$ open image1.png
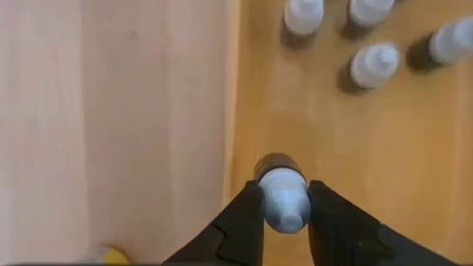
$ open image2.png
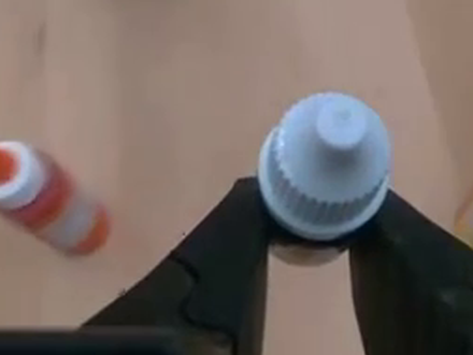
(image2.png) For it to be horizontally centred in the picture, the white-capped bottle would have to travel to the left.
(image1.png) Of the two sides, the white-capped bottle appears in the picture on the right.
